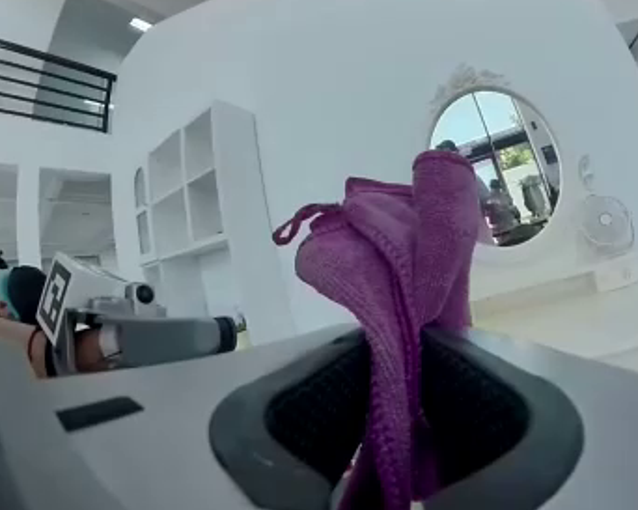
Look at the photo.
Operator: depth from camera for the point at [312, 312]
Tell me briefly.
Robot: 135.0 centimeters, roughly.
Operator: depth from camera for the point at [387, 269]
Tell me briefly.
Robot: 10.4 centimeters, roughly.
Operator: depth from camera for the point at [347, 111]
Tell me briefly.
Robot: 106.0 centimeters, roughly.
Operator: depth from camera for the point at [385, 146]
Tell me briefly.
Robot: 98.7 centimeters, roughly.
